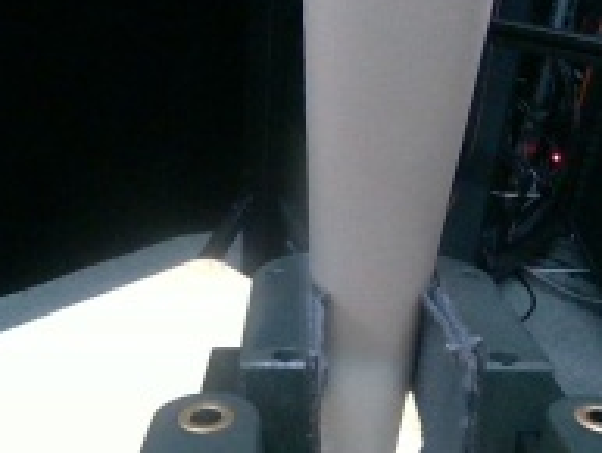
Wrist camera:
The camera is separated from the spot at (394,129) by 8 cm.
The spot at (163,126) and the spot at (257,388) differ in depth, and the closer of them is the spot at (257,388).
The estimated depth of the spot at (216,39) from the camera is 173 cm.
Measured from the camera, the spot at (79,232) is 165 cm away.
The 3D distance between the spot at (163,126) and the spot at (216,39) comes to 26 cm.
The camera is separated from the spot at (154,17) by 160 cm.
